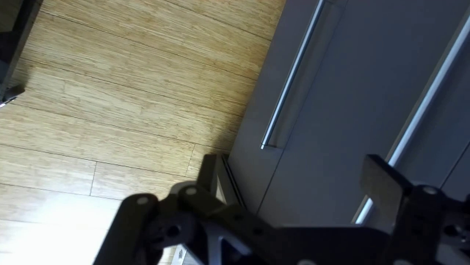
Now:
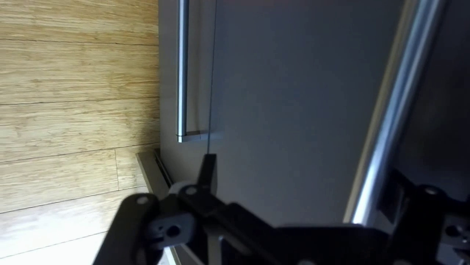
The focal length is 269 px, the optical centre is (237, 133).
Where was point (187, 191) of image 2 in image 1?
on the gripper
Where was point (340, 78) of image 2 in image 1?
[383, 132]
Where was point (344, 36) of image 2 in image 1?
[390, 112]
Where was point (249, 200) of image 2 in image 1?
[304, 195]
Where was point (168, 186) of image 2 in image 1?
[230, 182]
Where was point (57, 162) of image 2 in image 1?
[155, 140]
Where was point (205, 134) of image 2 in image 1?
[280, 149]
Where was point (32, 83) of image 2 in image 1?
[164, 81]
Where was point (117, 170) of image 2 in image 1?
[190, 161]
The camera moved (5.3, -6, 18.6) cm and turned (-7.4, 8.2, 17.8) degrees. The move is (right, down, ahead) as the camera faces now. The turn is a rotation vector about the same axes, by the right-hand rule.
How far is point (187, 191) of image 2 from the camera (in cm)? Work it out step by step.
In image 1: it moves with the camera, so can't triangulate
Depth by eye ≈ 11.4 cm
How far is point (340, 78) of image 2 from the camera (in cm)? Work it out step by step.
In image 1: (383, 132)
Lens distortion: small
With the camera's turn undone = (383, 132) rotated by (7.4, -8.2, -17.8) degrees = (327, 62)
Disparity in y = 62 - 78 = -16 px
Pixels from centre = 62 - 133 = -71 px
Depth = (focal length · move down - pixels from centre · move ahead) / disparity = (269 · (-6) - (-71) · 18.6) / (-16) = (-1614 - (-1320.6)) / (-16) = -293.4 / (-16) = 18.3 cm
